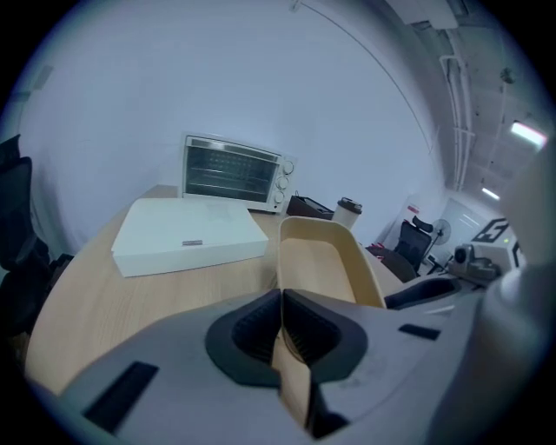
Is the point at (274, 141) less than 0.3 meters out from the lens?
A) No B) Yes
A)
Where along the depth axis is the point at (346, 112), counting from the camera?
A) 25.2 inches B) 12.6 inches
A)
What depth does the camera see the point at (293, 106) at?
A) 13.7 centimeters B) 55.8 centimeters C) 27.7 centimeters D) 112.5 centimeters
B)
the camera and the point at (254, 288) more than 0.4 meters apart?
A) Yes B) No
B)
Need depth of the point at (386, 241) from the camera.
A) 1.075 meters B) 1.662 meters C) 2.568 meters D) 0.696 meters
B)
